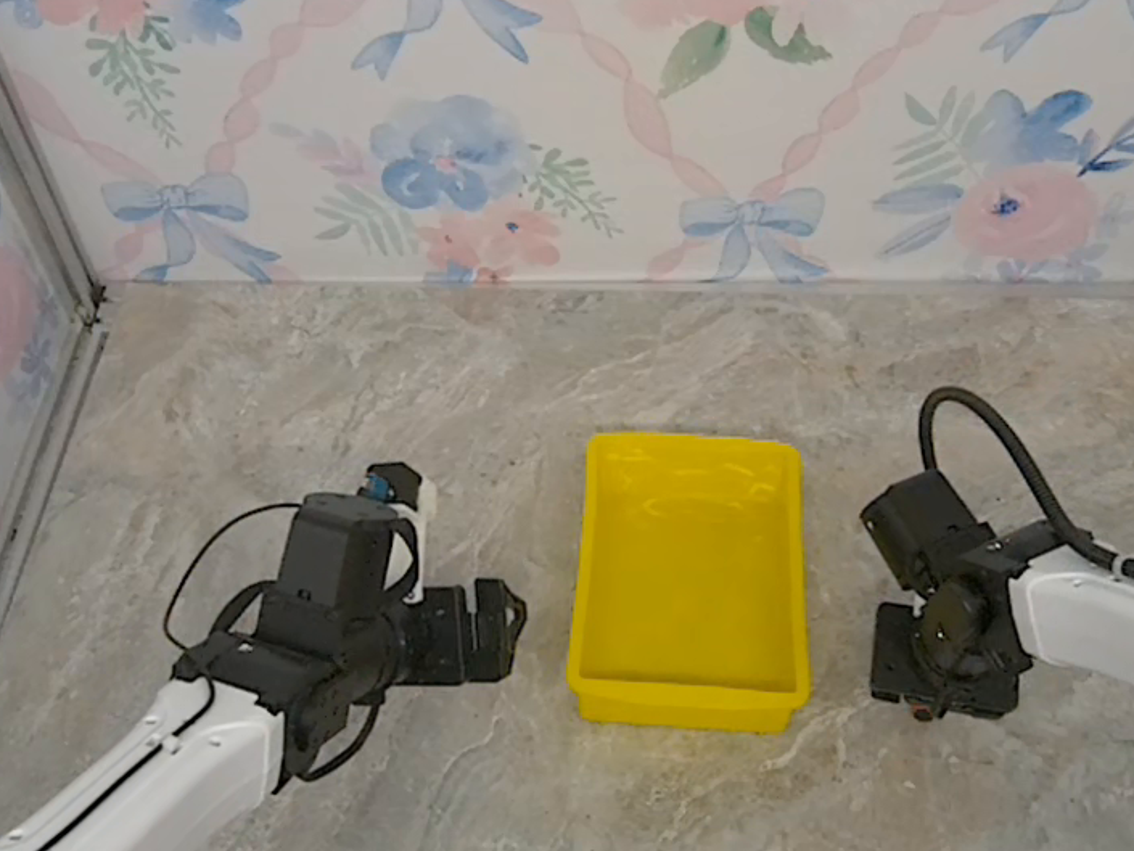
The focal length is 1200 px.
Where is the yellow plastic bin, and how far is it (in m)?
(689, 618), 0.994 m
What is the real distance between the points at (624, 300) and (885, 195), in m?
0.276
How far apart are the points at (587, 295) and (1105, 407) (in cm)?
51.0
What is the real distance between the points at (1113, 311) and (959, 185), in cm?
20.9
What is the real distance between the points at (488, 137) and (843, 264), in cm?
39.6
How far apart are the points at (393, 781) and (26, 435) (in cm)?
54.6
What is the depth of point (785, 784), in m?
0.908
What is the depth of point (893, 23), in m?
1.036
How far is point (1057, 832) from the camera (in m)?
0.884
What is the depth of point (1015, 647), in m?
0.685
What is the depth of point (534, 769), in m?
0.914
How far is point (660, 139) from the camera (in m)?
1.127
